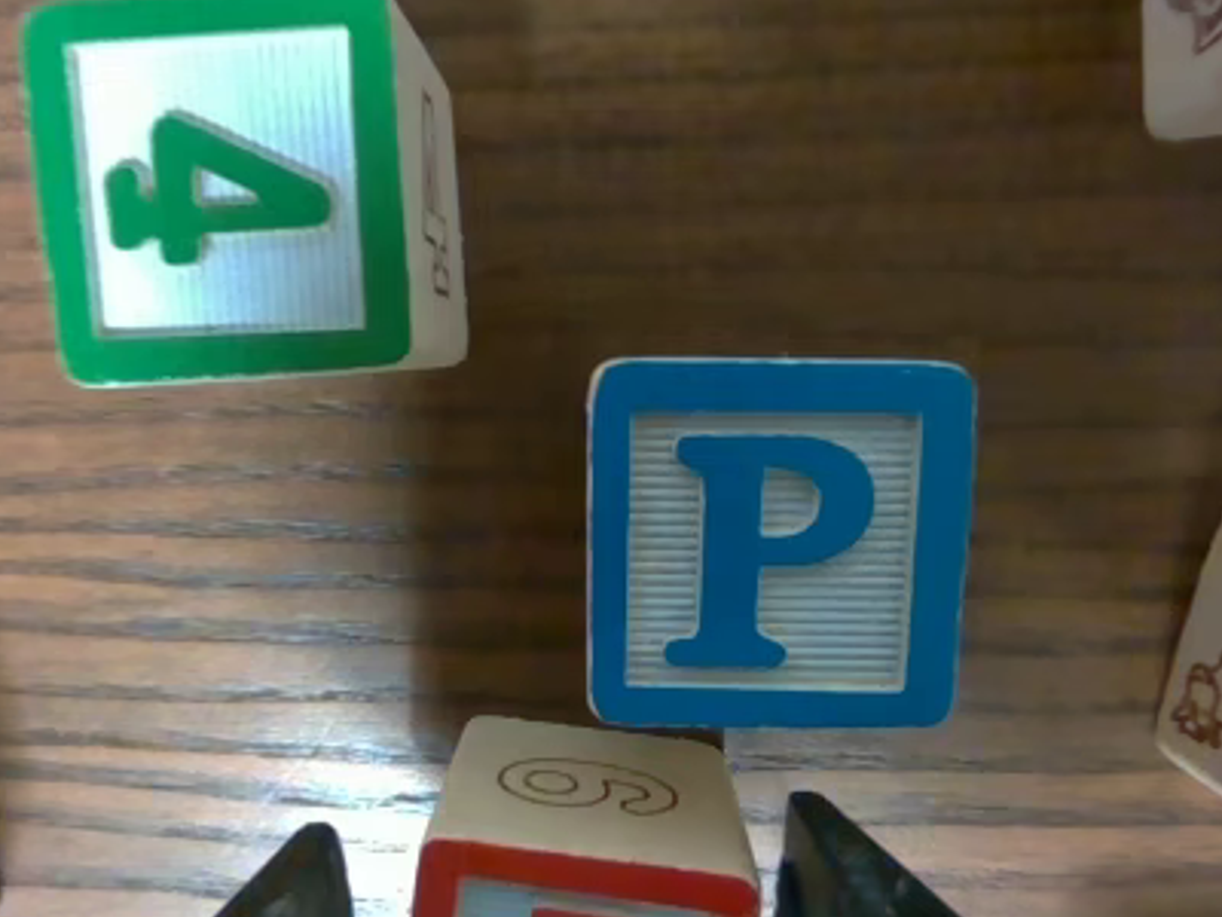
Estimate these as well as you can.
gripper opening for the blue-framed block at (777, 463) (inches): 1.2
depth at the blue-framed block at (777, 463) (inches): 3.1
